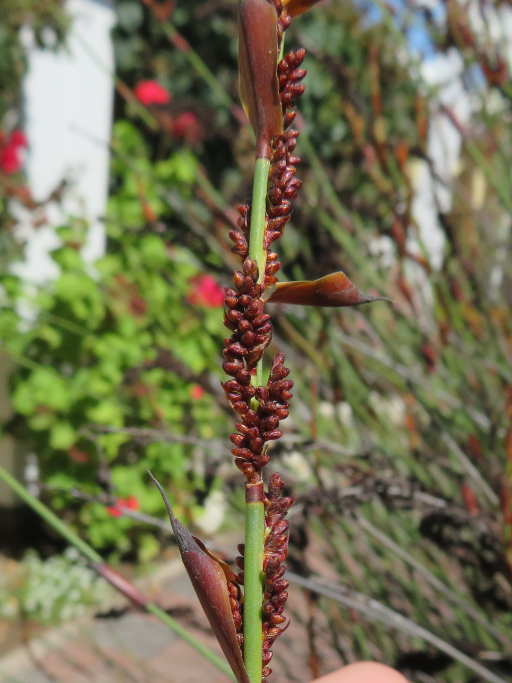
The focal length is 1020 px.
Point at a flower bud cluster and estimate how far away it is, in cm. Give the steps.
Pixel: (284, 160)
Edges: (268, 287), (294, 51)
Size in the image = sqrt((294 - 268)**2 + (287 - 51)**2) = 237 px
Actual size ~ 3.4 cm
Depth = focal length * actual size / size in the image = 1020 * 3.4 / 237 = 14.6 cm
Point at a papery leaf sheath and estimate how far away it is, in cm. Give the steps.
Pixel: (321, 292)
Edges: (272, 292), (387, 299)
Size in the image = sqrt((387 - 272)**2 + (299 - 292)**2) = 115 px
Actual size ~ 1.6 cm
Depth = focal length * actual size / size in the image = 1020 * 1.6 / 115 = 14.2 cm
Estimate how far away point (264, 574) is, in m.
0.140
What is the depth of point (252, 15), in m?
0.140
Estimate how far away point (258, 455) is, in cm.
14.2
